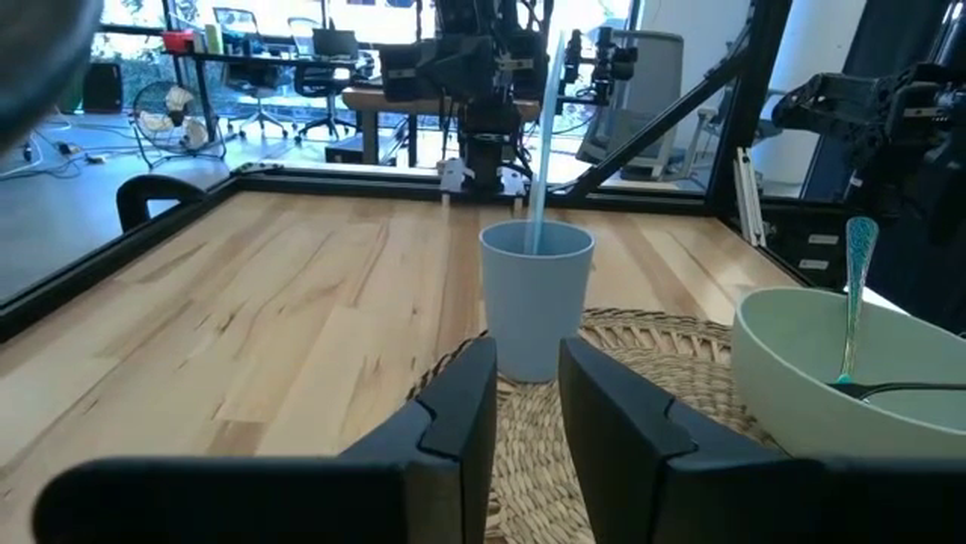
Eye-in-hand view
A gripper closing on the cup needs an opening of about 0.069 m.
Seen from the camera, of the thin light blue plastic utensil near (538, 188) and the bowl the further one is the thin light blue plastic utensil.
